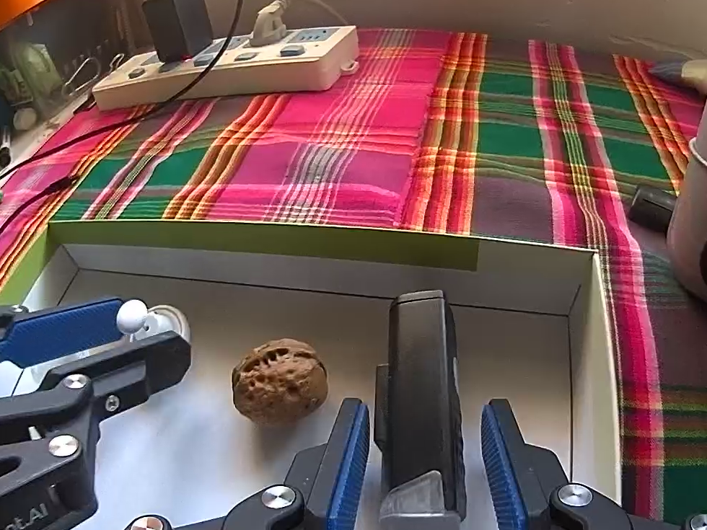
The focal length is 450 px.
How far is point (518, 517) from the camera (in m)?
0.07
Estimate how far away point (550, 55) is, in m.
0.31
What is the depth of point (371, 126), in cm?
24.4
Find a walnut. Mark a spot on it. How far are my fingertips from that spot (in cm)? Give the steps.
Where the fingertips would meet: at (424, 423), depth ≈ 12.9 cm
Walnut: at (281, 378), depth ≈ 11.9 cm
Ahead = object depth - fingertip depth = 11.9 - 12.9 = -1.0 cm
Right of the fingertips ≈ -4.0 cm
Down from the fingertips ≈ -1.5 cm
Distance = sqrt(ahead^2 + right^2 + down^2) = sqrt((-1.0)^2 + (-4.0)^2 + (-1.5)^2) = 4.4 cm
